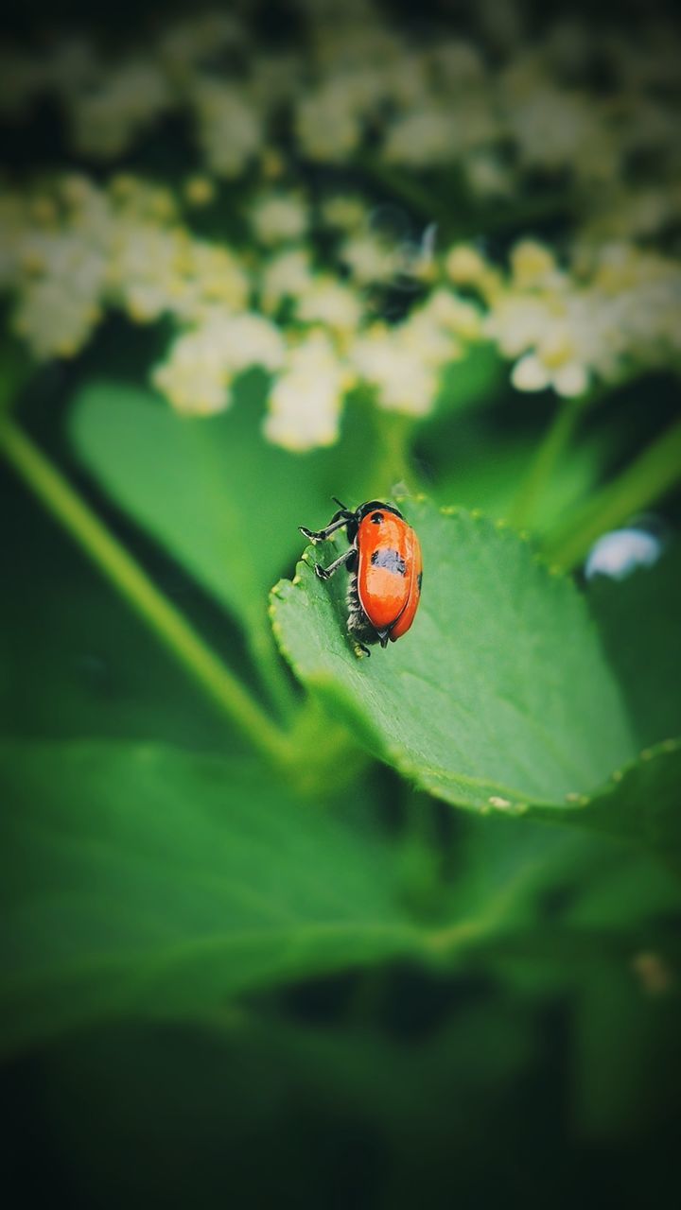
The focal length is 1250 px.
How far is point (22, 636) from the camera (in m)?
0.12
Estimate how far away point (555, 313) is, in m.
0.12
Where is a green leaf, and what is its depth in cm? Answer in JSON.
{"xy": [469, 672], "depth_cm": 8.4}
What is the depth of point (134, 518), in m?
0.12
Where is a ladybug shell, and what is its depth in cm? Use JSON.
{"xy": [388, 571], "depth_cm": 7.6}
